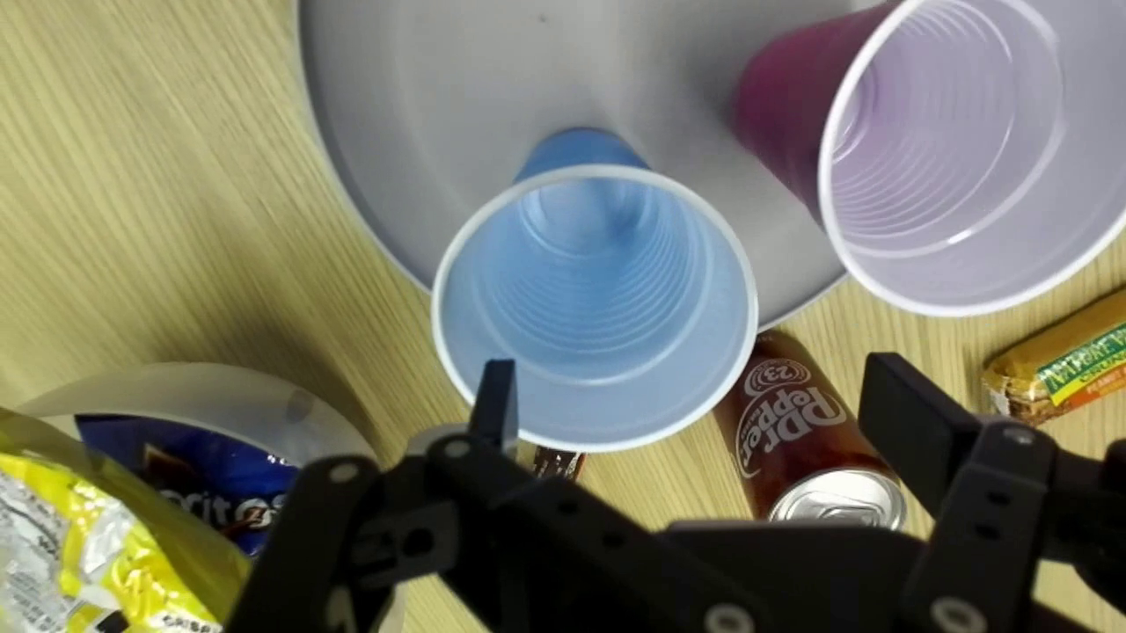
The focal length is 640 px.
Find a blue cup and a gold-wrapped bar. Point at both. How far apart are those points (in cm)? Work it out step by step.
Blue cup: at (597, 300), depth ≈ 26.1 cm
Gold-wrapped bar: at (1068, 366), depth ≈ 31.9 cm
Difference across the image ≈ 23.8 cm
Depth difference = 31.9 - 26.1 = 5.8 cm
Total distance = sqrt(difference across the image^2 + depth difference^2) = sqrt(23.8^2 + 5.8^2) = 24.5 cm
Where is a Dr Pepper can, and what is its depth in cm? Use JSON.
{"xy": [792, 421], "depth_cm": 26.3}
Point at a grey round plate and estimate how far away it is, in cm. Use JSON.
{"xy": [404, 114], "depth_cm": 26.8}
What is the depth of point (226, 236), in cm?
29.5
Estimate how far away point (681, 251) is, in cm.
22.8
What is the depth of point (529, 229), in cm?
28.4
